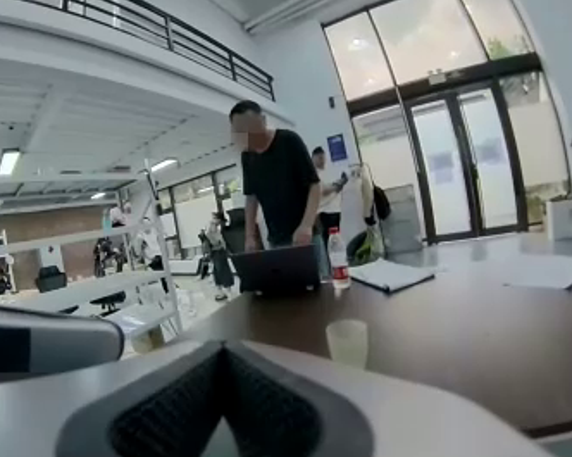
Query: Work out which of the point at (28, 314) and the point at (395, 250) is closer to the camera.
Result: The point at (28, 314), it seems.
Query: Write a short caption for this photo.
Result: A person in a black T-shirt stands at a dark table, leaning over a laptop in a bright, high-ceilinged workspace.
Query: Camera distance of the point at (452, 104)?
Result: Its depth is about 3.55 meters.
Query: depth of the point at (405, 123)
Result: It's about 3.88 meters away.
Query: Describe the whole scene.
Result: A dark-topped table holds a laptop, a bottle with a red label, a pale cup and some papers, with dark gripper fingers in the foreground. A person in a black T-shirt stands behind the laptop, and another person is partly visible behind them. The room has a railed upper level, white metal frames on the left, and tall windows with glass double doors on the right.
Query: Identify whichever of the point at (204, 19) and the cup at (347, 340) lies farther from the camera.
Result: The point at (204, 19) lies farther out.
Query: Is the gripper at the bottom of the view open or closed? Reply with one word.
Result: Closed
